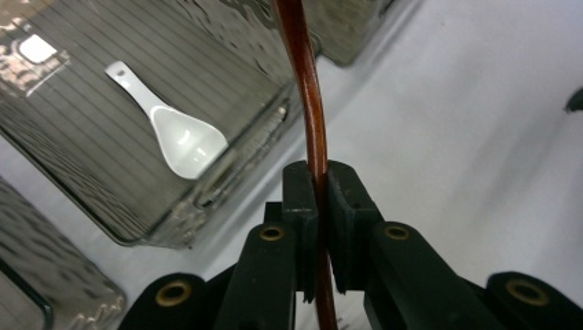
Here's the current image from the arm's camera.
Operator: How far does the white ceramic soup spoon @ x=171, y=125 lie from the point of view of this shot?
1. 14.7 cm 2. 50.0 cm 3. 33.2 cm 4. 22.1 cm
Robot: 4
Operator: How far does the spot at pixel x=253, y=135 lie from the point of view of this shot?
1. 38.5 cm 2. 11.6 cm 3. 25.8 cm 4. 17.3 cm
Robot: 4
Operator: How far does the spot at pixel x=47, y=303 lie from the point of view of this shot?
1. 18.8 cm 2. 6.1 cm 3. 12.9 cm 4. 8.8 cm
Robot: 3
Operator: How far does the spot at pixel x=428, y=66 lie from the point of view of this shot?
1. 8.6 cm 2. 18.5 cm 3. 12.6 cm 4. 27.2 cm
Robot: 4
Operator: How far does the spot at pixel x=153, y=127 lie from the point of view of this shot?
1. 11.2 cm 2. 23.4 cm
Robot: 2
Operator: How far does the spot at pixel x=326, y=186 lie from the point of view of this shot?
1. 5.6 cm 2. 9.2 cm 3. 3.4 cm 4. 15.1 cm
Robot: 2
